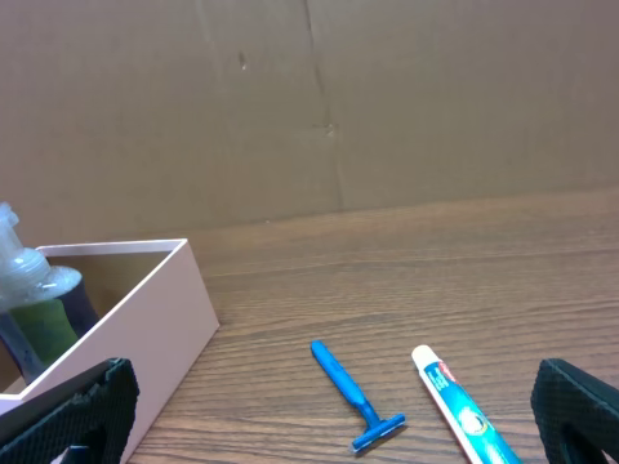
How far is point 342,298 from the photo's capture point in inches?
17.40

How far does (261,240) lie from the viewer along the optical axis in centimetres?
61.1

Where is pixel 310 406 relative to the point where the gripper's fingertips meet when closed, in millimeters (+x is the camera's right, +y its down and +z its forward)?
(-3, 100, 227)

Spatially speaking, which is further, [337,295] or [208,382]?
[337,295]

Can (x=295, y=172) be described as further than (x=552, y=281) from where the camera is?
Yes

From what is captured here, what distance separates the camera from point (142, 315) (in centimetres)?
32.9

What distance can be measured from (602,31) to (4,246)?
65.9 centimetres

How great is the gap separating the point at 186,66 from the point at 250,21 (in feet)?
0.364

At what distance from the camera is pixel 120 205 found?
2.314ft

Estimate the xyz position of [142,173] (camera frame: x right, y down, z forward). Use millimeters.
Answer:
(-262, -92, 670)

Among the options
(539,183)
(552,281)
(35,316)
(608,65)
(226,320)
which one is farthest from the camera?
(539,183)

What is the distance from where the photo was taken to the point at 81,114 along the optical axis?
2.099ft

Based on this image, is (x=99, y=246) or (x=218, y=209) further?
(x=218, y=209)

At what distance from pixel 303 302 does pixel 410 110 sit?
0.981 feet

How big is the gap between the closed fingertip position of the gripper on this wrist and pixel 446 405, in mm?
216

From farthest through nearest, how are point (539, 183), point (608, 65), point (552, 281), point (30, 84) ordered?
point (30, 84)
point (539, 183)
point (608, 65)
point (552, 281)

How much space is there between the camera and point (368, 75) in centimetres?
54.6

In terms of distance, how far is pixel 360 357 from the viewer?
0.358 meters

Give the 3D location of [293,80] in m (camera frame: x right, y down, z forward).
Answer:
(-0.021, -0.205, 0.565)

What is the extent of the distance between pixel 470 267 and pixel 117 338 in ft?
1.128

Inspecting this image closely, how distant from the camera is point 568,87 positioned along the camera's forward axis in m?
0.511

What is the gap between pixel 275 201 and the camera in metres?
0.654

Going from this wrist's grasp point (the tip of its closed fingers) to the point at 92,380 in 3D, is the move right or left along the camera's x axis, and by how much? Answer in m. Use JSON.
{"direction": "left", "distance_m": 0.047}

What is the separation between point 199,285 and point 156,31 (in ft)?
1.208

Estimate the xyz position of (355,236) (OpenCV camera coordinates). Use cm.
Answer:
(6.2, 0.6, 56.2)

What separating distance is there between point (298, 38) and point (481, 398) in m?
0.466

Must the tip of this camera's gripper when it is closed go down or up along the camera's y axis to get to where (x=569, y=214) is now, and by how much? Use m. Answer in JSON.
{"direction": "up", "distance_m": 0.056}
